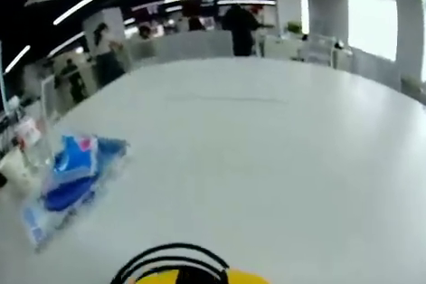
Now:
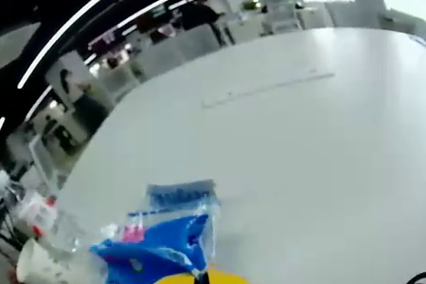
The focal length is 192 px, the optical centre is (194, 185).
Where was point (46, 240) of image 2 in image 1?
[26, 151]
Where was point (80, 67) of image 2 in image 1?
[117, 25]
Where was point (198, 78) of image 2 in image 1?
[191, 74]
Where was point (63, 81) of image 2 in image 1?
[98, 33]
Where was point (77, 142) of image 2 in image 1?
[87, 93]
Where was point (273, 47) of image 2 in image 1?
[270, 69]
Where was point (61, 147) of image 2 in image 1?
[71, 94]
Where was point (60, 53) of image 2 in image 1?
[104, 6]
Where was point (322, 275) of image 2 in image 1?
[153, 218]
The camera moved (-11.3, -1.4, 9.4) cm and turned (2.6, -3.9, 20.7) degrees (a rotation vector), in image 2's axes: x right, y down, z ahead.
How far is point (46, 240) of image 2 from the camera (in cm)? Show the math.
Same point in image 1: (26, 151)
Lens distortion: too large to triangulate
Depth ≈ 21.8 cm
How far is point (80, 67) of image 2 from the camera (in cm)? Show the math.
Same point in image 1: (117, 25)
Lens distortion: too large to triangulate
Depth ≈ 274.8 cm
